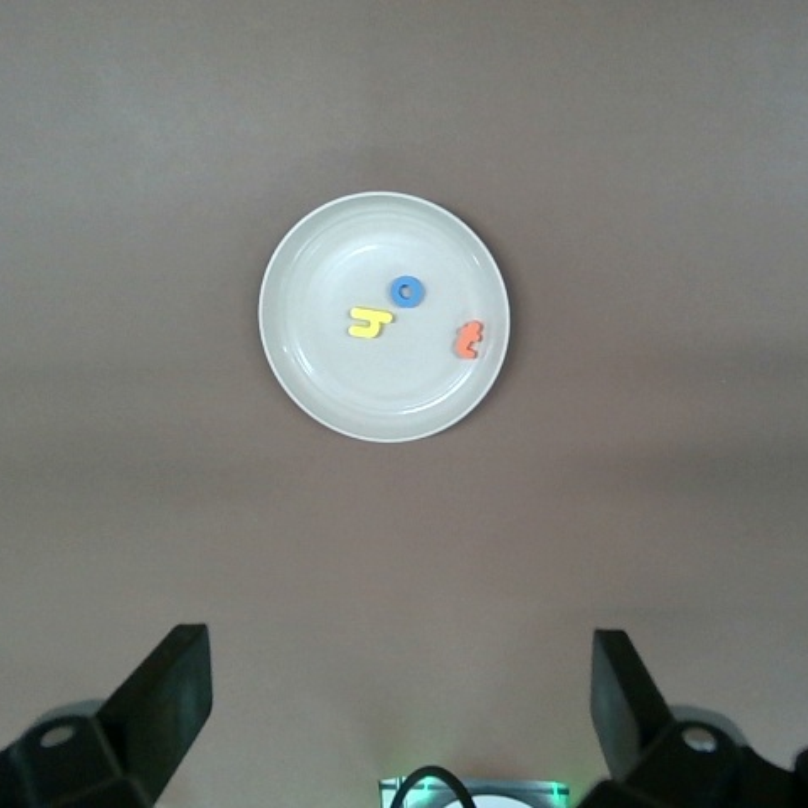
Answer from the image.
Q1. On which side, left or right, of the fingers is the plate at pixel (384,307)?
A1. The plate at pixel (384,307)? left.

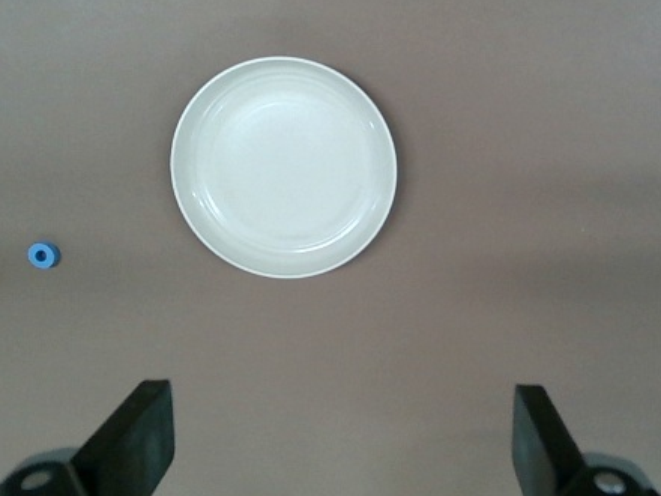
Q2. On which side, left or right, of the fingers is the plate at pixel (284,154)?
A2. The plate at pixel (284,154)? left.

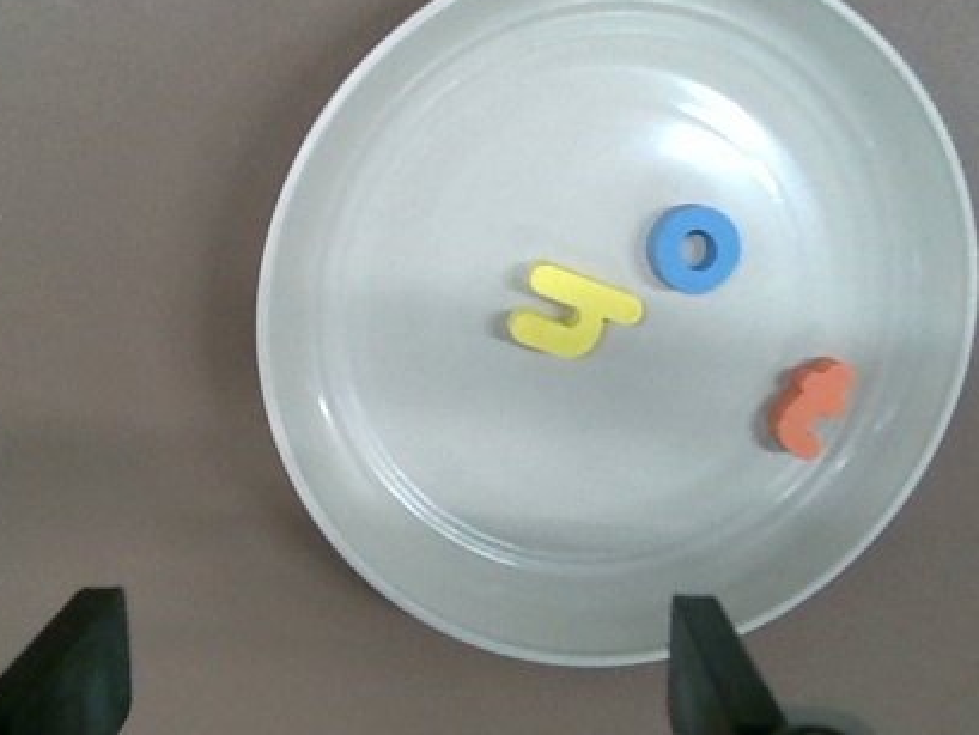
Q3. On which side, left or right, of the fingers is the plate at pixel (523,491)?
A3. The plate at pixel (523,491)? right.

